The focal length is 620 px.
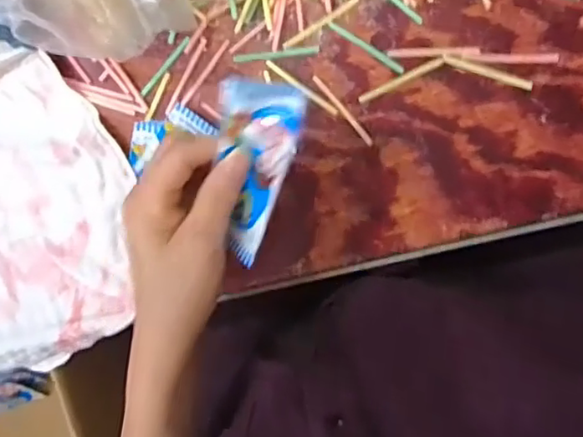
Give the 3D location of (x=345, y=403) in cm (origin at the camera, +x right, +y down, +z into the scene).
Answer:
(2.7, 9.4, 33.1)

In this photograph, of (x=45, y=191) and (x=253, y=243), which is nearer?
(x=253, y=243)

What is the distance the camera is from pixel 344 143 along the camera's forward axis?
444 millimetres

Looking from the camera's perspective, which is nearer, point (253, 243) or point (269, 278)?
point (253, 243)

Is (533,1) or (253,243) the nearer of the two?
(253,243)

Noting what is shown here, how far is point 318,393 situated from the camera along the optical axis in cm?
34.8

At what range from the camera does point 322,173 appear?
1.479 feet

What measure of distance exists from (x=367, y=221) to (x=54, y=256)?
24.1 cm

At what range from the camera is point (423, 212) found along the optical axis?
0.45 m

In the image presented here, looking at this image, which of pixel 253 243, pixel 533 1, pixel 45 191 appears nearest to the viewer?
pixel 253 243

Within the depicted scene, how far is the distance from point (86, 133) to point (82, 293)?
125 millimetres

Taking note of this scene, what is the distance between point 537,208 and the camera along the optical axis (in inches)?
17.38

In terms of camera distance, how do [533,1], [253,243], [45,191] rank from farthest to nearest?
1. [45,191]
2. [533,1]
3. [253,243]

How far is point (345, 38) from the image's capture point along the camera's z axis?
1.420 ft

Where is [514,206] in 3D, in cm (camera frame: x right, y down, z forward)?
(15.4, -1.0, 44.0)

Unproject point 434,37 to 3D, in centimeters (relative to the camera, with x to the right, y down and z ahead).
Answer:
(10.0, -12.8, 43.1)

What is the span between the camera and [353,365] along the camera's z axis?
35.9cm

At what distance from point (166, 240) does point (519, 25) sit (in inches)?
10.94

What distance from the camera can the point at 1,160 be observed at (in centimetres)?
46.6

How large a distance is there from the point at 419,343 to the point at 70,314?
0.876 feet

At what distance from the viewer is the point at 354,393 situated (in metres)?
0.34

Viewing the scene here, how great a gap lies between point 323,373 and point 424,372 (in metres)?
0.06

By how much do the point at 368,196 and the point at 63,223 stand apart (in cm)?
23.2
